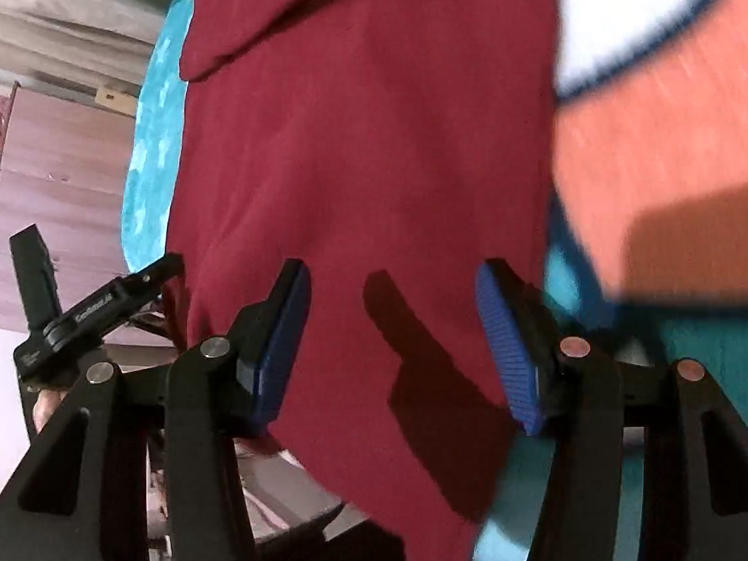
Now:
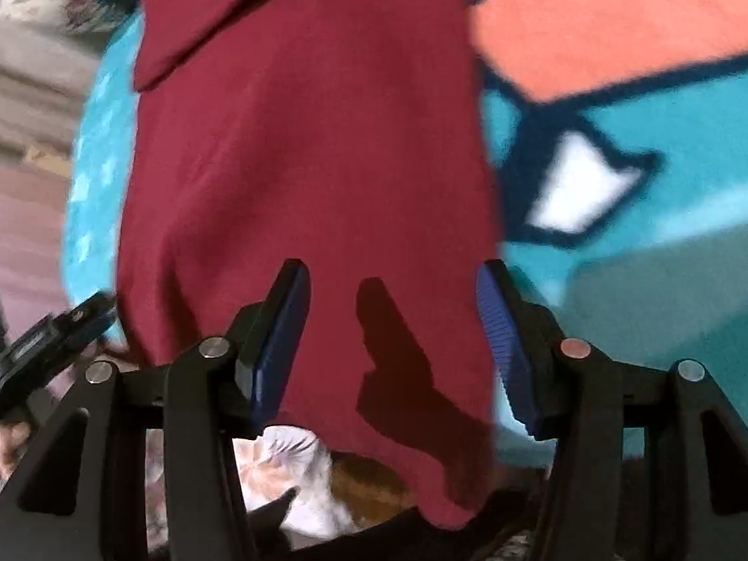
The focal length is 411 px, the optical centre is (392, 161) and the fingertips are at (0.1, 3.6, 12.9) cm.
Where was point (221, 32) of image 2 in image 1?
[267, 38]
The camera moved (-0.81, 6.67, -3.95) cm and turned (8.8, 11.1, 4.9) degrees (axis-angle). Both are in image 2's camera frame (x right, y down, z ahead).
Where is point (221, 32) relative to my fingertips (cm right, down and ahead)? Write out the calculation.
Same point in image 1: (267, 38)
Lens distortion: too large to triangulate
Depth ≈ 27.3 cm
Right of the camera ≈ -12.6 cm
Down from the camera ≈ -9.6 cm
Offset = (right, down, depth) - fingertips = (-12.6, -9.6, 27.3) - (0.1, 3.6, 12.9) = (-12.7, -13.2, 14.4) cm
Between the fingers? no
